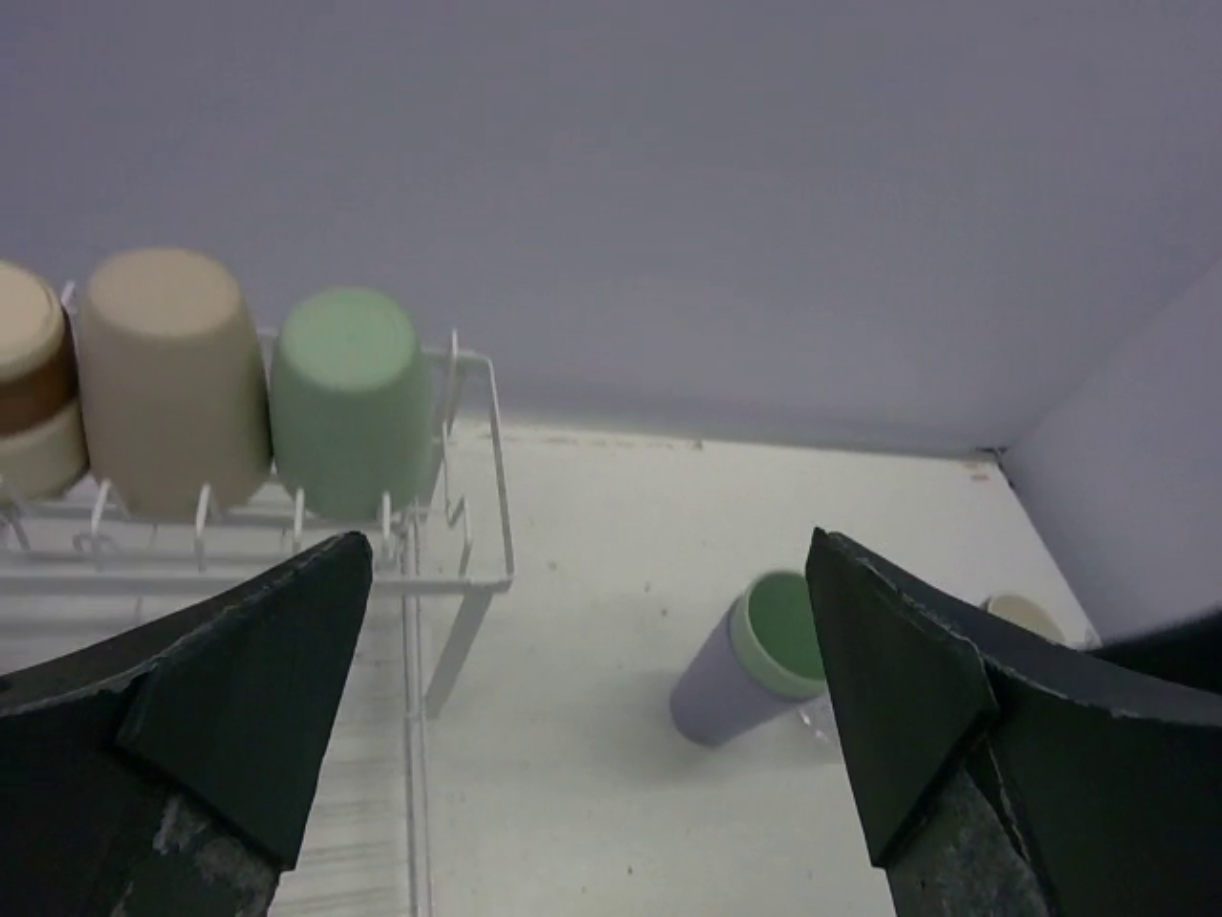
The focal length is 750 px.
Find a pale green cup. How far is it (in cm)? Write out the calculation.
Location: (350, 396)
Edge pixels: (270, 405), (432, 405)
Apparent size = 432 - 270 = 162 px
True size ≈ 6.5 cm
Distance from the camera = focal length * true size / apparent size = 750 * 6.5 / 162 = 30.1 cm
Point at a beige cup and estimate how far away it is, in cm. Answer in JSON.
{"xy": [172, 362], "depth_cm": 27.8}
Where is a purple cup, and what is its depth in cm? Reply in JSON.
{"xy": [718, 702], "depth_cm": 53.9}
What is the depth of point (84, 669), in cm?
8.0
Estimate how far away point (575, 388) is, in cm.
78.0
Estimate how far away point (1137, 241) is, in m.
0.752
